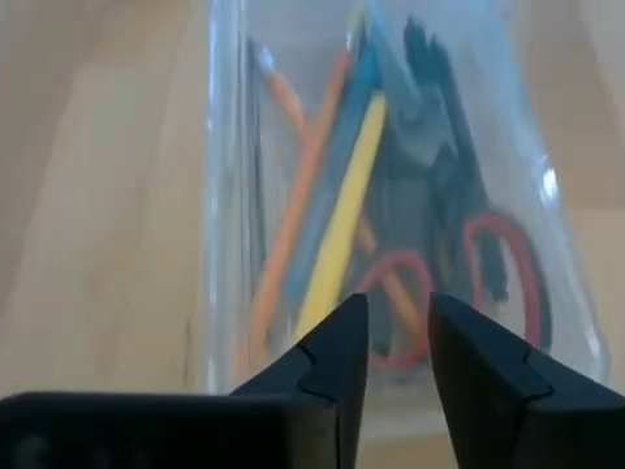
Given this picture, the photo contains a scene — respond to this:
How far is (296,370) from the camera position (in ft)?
0.217

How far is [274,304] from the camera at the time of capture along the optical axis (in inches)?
6.50

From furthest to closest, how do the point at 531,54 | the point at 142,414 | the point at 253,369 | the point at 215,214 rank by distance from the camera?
the point at 531,54 → the point at 215,214 → the point at 253,369 → the point at 142,414

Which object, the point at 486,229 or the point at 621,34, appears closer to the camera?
the point at 486,229

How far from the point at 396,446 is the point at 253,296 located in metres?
0.078

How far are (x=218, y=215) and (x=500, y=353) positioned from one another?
141 millimetres

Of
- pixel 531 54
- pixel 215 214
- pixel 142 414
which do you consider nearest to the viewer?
pixel 142 414

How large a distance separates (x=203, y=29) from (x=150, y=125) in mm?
67

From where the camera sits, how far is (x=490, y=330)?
0.079 meters

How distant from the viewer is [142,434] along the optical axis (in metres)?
0.037

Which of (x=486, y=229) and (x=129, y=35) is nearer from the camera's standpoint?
(x=486, y=229)

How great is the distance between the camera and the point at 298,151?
19.9cm

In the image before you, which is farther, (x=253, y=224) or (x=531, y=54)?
(x=531, y=54)

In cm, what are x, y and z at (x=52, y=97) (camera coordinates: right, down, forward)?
(-12.4, -6.6, 21.3)

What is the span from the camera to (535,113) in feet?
0.681

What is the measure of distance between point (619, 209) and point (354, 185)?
12.4 cm

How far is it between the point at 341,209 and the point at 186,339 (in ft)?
0.263

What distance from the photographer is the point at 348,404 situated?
0.228 ft

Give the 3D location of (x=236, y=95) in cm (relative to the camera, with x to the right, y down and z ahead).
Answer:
(-3.7, -6.9, 21.3)

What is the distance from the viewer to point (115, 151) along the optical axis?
199 millimetres

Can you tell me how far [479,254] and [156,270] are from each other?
135 mm

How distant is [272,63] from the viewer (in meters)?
0.223

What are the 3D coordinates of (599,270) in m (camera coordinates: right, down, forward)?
(0.124, 0.016, 0.171)
